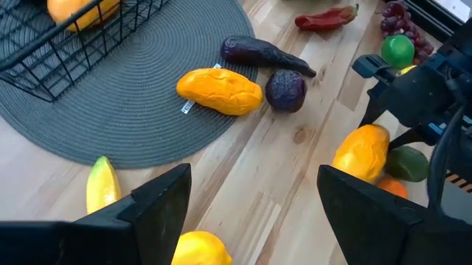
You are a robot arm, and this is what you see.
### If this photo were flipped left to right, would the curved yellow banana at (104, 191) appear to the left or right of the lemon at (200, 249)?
right

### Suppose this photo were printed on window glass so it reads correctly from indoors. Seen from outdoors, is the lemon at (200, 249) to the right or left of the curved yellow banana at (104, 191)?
left

